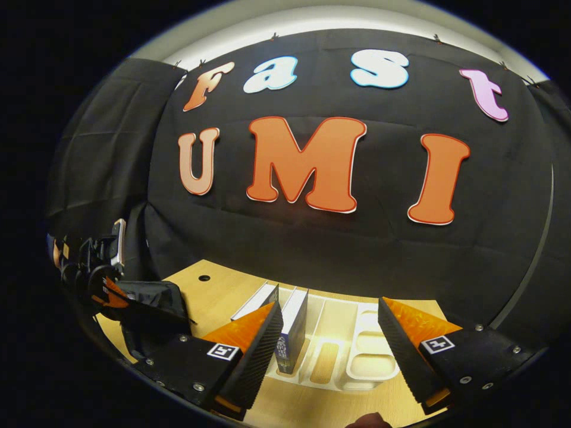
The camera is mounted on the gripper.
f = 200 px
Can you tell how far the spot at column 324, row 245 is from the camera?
60.2 cm
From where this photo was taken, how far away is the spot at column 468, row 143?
30.7 cm
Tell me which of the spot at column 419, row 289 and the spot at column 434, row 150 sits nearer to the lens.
The spot at column 434, row 150
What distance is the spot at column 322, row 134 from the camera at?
48.5 cm
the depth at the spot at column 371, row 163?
45.6 cm
